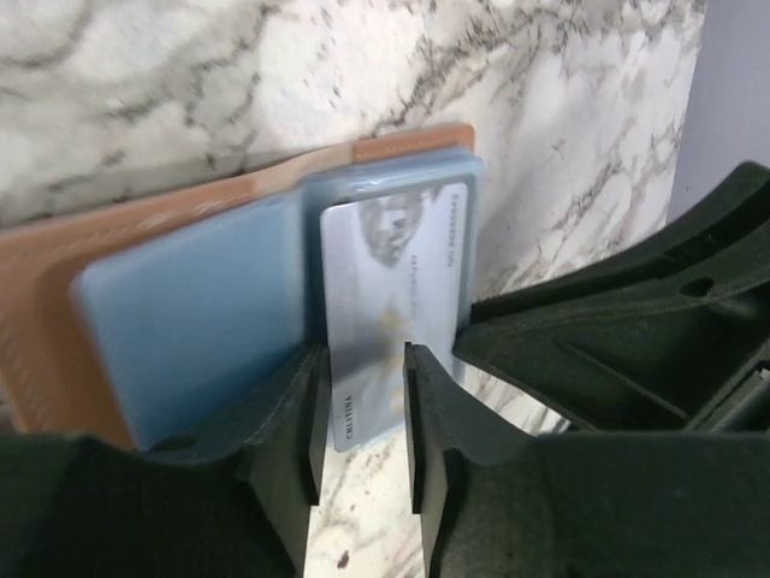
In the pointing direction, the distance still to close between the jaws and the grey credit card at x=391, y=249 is 20 millimetres.
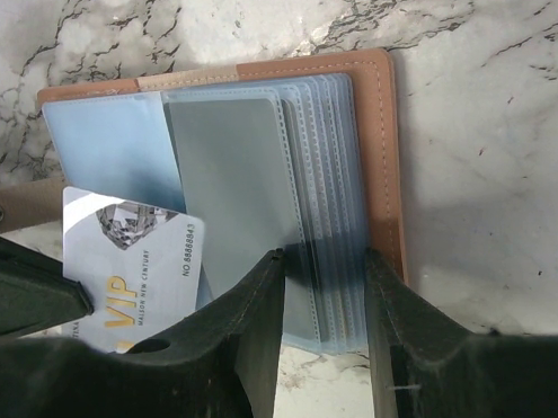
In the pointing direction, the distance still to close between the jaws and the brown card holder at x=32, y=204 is 53 millimetres.
